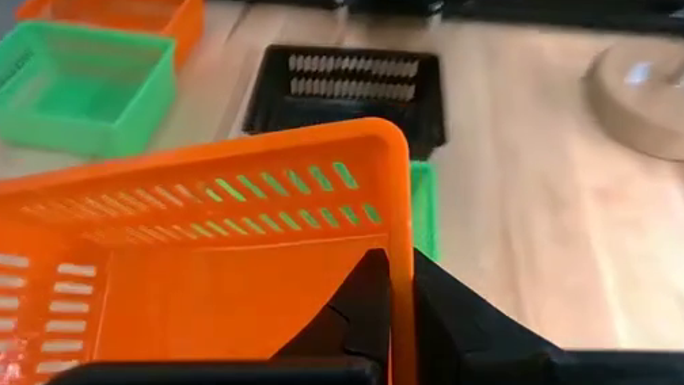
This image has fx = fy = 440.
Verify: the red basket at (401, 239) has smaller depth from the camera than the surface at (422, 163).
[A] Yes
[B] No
A

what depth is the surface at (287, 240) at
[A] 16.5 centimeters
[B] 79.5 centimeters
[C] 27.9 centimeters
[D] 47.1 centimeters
A

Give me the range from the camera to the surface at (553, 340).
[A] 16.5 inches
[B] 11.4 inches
B

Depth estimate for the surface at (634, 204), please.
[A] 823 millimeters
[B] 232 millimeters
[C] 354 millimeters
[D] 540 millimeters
C

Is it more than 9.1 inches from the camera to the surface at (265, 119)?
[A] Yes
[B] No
A

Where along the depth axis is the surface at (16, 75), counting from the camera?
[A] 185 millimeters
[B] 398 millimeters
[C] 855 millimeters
B

